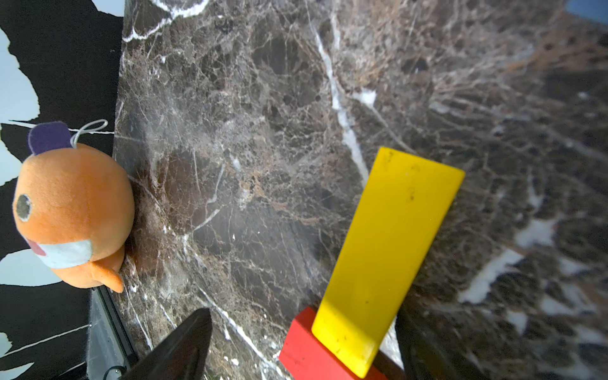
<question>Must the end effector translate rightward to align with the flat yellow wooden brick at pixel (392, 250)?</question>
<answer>Yes.</answer>
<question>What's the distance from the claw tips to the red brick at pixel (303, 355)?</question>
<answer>The straight-line distance between the gripper tips and the red brick at pixel (303, 355) is 0.032 metres.</answer>
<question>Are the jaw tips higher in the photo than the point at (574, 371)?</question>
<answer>Yes.</answer>
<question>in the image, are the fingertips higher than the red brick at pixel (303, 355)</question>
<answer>Yes.</answer>
